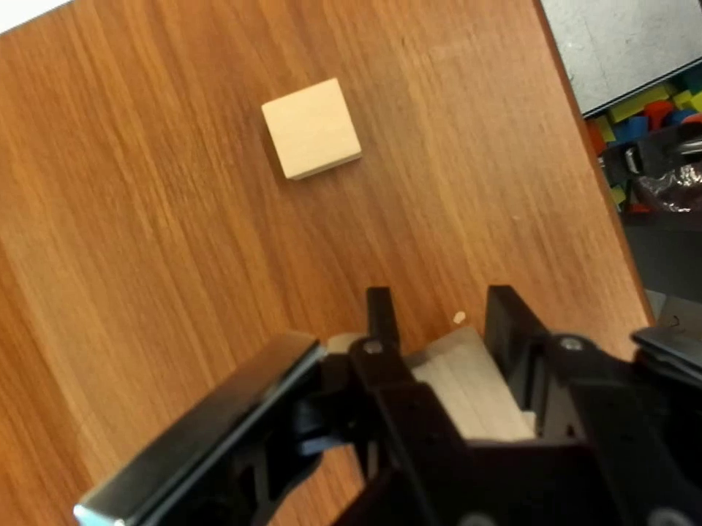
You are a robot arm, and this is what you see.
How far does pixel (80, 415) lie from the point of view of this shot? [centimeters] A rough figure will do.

26

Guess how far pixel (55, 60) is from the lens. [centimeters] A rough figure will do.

24

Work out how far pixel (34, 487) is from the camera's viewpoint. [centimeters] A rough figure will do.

26

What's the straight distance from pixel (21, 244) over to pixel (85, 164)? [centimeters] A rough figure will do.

5

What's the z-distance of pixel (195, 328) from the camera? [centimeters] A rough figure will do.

25

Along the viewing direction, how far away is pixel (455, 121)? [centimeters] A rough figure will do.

23

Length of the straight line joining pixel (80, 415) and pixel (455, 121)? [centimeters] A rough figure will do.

22

